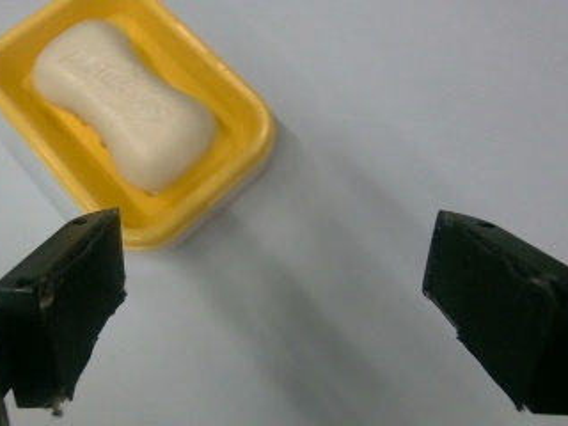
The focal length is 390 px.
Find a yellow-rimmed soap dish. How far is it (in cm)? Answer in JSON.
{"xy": [190, 66], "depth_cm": 19.5}
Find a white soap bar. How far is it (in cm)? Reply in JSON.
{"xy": [153, 125], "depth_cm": 16.7}
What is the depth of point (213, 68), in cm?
18.3
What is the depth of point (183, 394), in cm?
17.9
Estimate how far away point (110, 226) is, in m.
0.087
